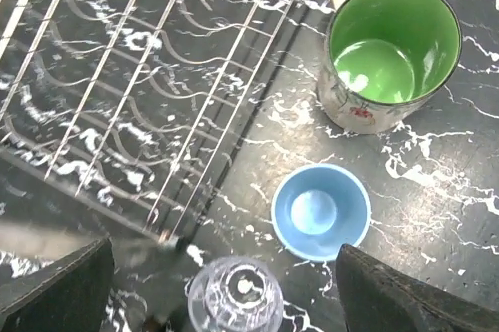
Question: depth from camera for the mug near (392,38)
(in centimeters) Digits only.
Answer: 38.6

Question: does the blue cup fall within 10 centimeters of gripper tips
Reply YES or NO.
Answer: NO

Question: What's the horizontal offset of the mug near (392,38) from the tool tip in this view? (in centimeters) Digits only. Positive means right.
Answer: 16.4

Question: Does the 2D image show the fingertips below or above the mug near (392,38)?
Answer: below

